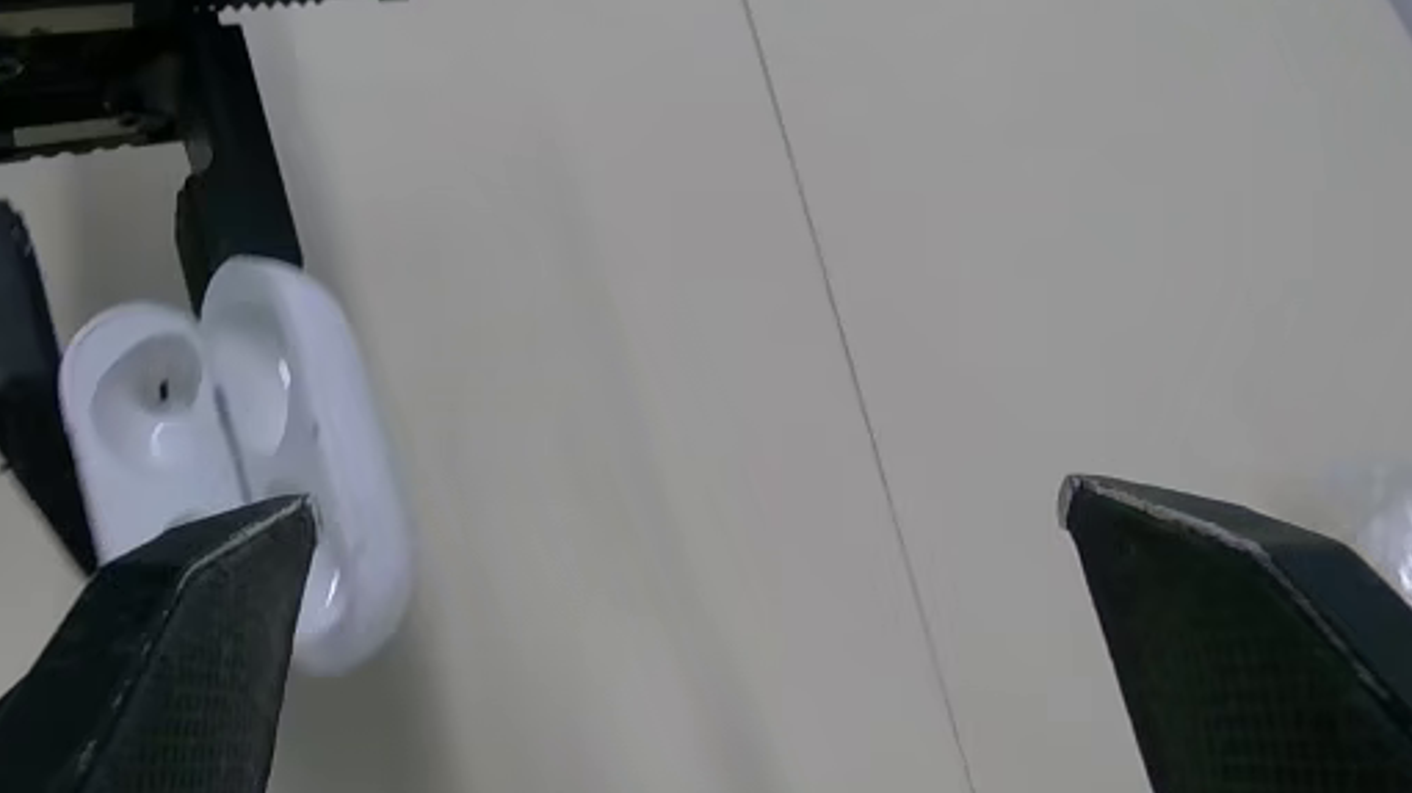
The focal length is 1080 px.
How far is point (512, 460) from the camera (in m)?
0.271
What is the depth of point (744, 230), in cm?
33.0
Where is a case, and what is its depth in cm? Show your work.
Position in the image: (244, 454)
Edge pixels: (92, 525), (385, 436)
Apparent size = √((385 - 92)² + (525 - 436)²) = 306 px
Physical size ≈ 3.6 cm
Distance = focal length × physical size / apparent size = 1080 × 3.6 / 306 = 12.7 cm
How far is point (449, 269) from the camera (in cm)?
28.6
